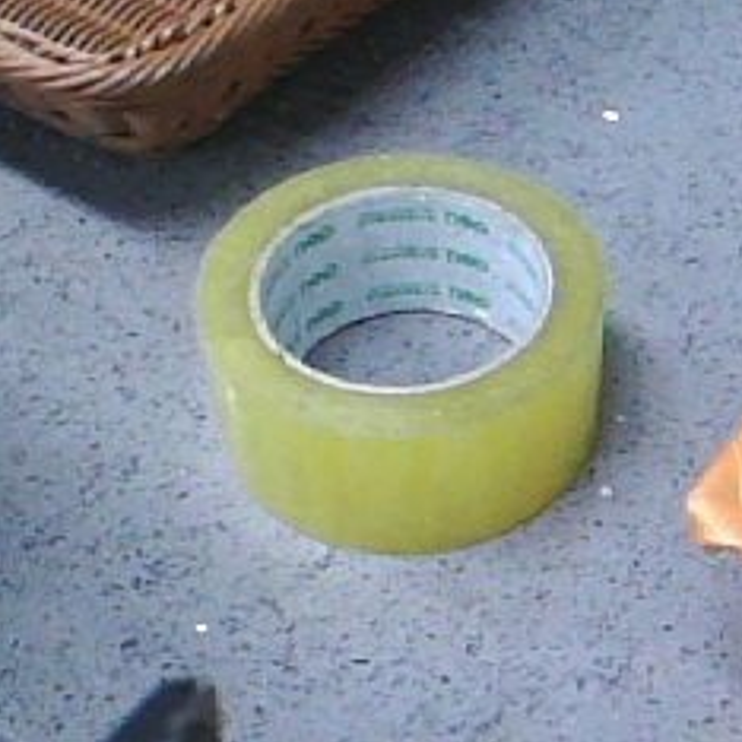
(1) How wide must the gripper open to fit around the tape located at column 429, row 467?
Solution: 10.1 cm
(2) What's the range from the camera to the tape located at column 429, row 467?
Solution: 39.1 cm
